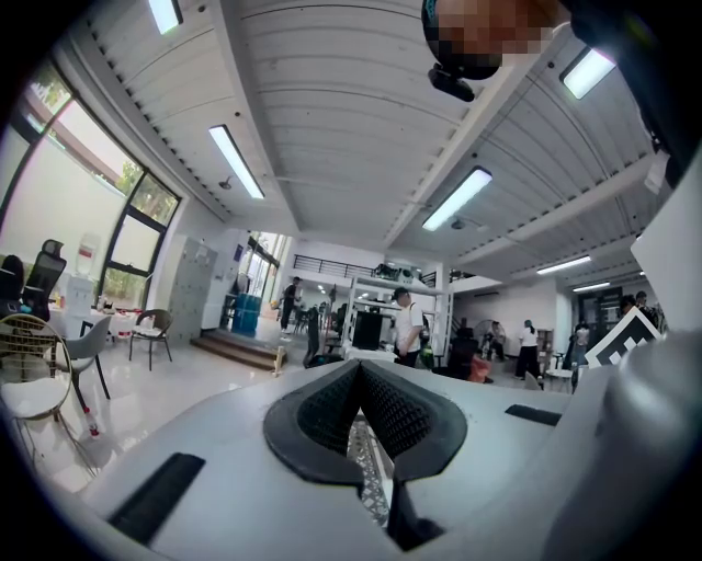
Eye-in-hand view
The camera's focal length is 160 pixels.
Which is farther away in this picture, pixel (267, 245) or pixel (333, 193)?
pixel (267, 245)
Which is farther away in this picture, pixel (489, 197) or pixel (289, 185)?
pixel (289, 185)
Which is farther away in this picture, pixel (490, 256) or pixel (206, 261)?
pixel (490, 256)
